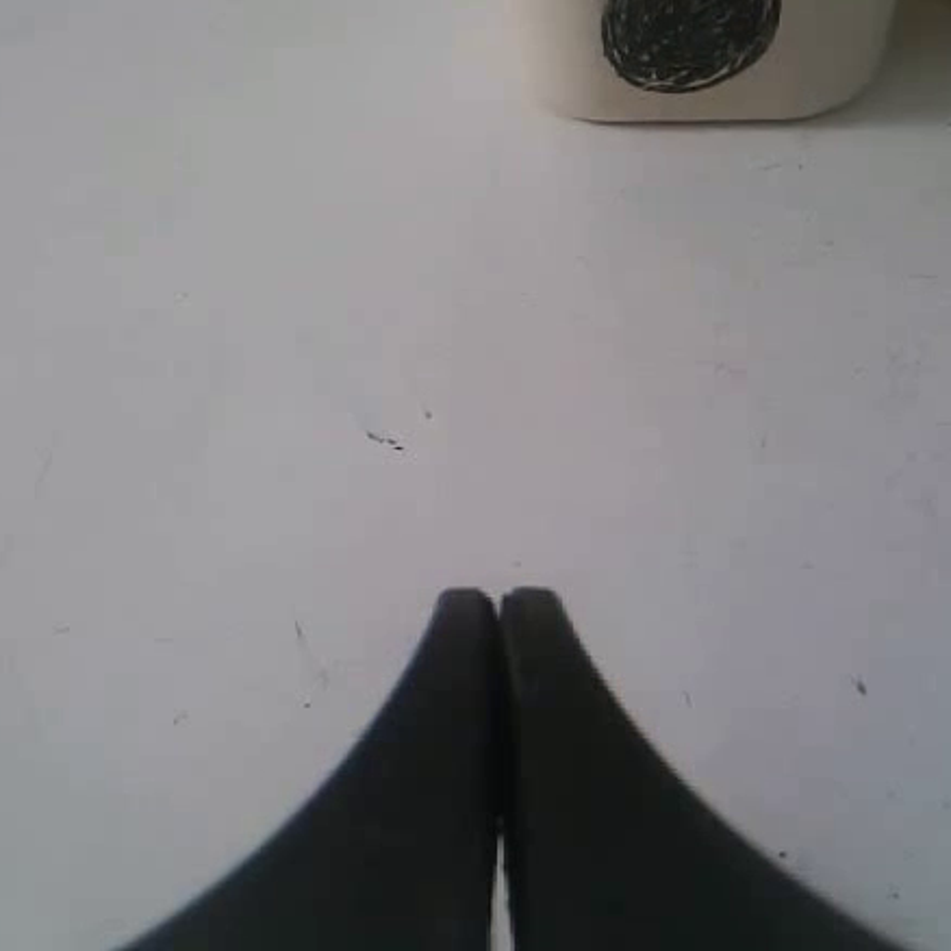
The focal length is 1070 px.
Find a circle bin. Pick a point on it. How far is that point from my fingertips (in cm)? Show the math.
Where the fingertips would meet: at (497, 666), depth ~ 12.0 cm
Circle bin: at (704, 20), depth ~ 41.5 cm
Ahead = object depth - fingertip depth = 41.5 - 12.0 = 29.5 cm
Right of the fingertips ~ 8.4 cm
Down from the fingertips ~ -17.1 cm
Total distance = sqrt(ahead**2 + right**2 + down**2) = sqrt(29.5**2 + 8.4**2 + (-17.1)**2) = 35.1 cm
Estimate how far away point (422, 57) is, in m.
0.527
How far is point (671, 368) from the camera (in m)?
0.345
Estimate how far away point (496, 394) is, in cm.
34.1
